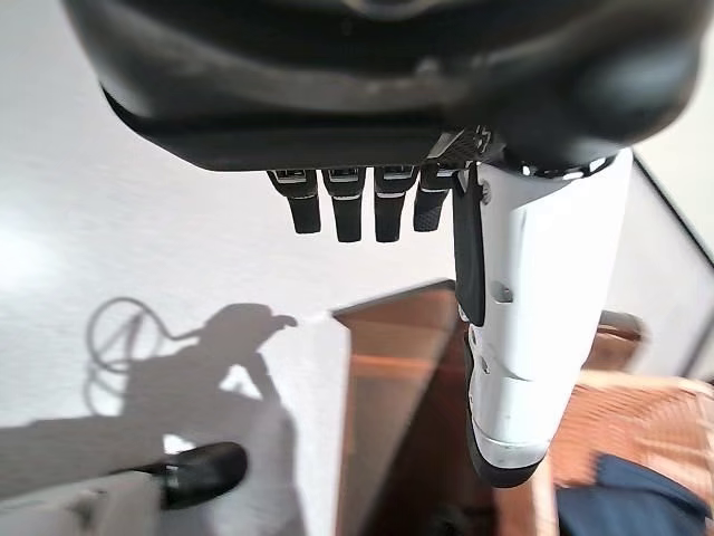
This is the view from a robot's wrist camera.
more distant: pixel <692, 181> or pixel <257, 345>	pixel <692, 181>
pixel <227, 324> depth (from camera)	56.2 centimetres
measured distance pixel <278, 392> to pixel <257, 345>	7.9 centimetres
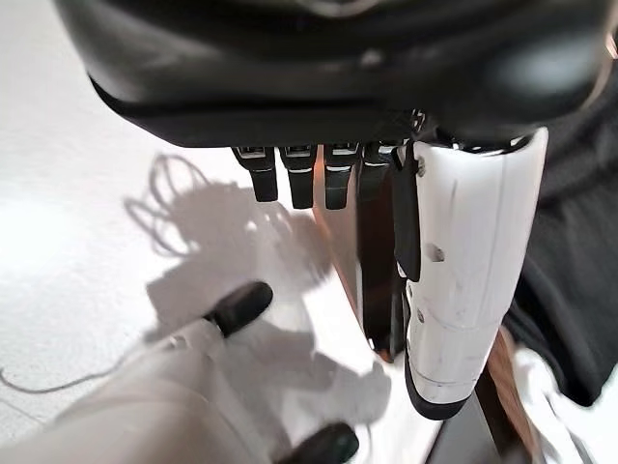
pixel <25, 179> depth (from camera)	49.6 centimetres
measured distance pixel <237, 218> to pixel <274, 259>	10.1 centimetres
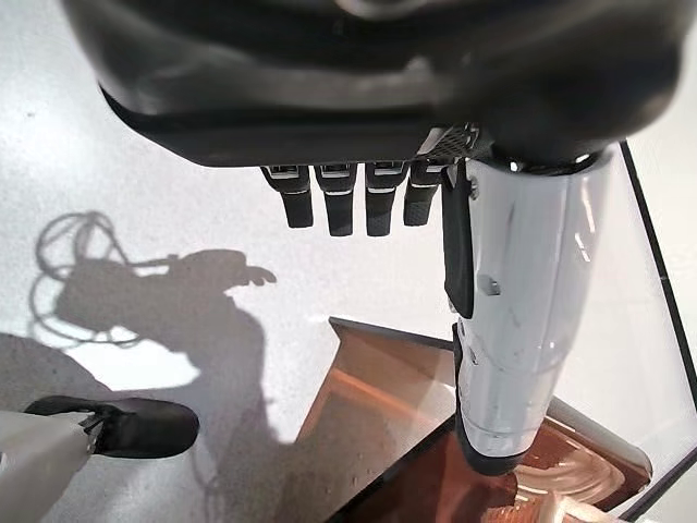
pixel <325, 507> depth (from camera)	52.3 centimetres
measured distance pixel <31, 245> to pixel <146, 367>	20.5 centimetres
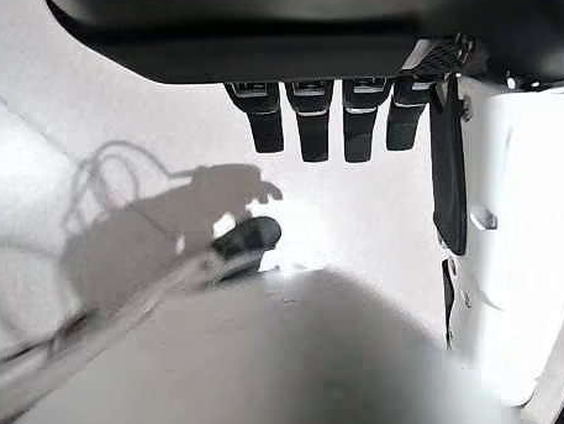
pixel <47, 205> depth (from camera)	57.1 centimetres
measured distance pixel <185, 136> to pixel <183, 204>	9.6 centimetres
